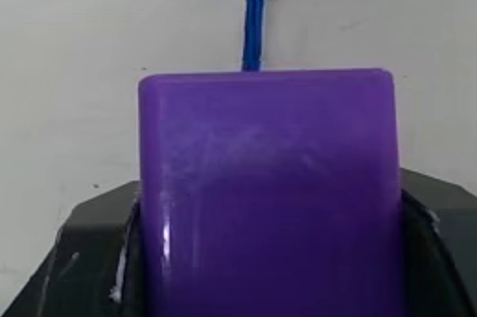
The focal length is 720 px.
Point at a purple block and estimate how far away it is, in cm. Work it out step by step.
Location: (269, 168)
Opposite edges: (140, 205), (400, 200)
Size in the image = sqrt((400 - 140)^2 + (205 - 200)^2) = 260 px
Actual size ≈ 2.9 cm
Depth = focal length * actual size / size in the image = 720 * 2.9 / 260 = 8.0 cm
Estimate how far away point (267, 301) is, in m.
0.078
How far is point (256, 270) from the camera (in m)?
0.079
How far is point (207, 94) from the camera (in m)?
0.084
